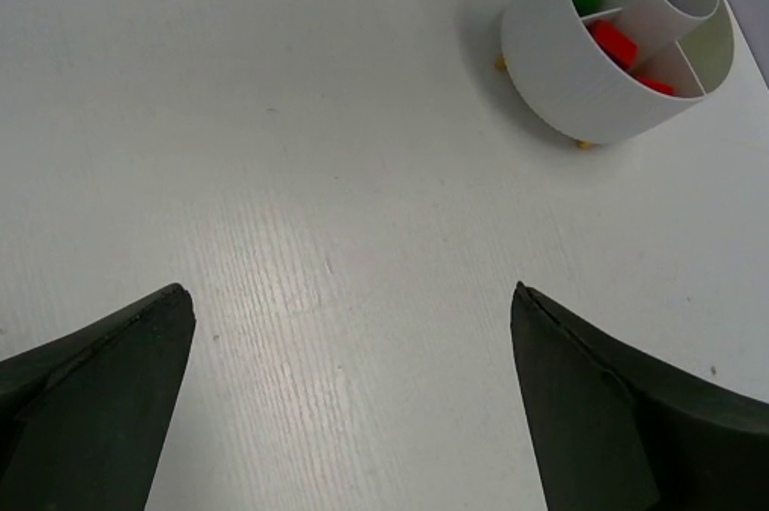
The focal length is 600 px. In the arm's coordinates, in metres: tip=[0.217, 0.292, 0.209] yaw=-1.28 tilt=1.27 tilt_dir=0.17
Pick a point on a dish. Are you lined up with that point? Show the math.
Dish: pixel (557, 74)
Going straight down, the gripper lands at: (229, 381)
Gap right in the image ≈ 0.183 m
Gap up in the image ≈ 0.201 m
Image right, in the arm's axes = (cos(yaw), sin(yaw)) = (cos(-1.28), sin(-1.28)) = (0.287, -0.958)
Image up, in the arm's axes = (-sin(yaw), cos(yaw)) = (0.958, 0.287)
Move = gap right · image right + gap up · image up = 0.183 · (0.287, -0.958) + 0.201 · (0.958, 0.287) = (0.245, -0.118) m
Target = tip + move = (0.217, 0.292) + (0.245, -0.118) = (0.462, 0.174) m
Length of the move = √(0.245² + (-0.118)²) = 0.272 m
Lined up (within 0.02 m)? 0.272 ≥ 0.02, so no
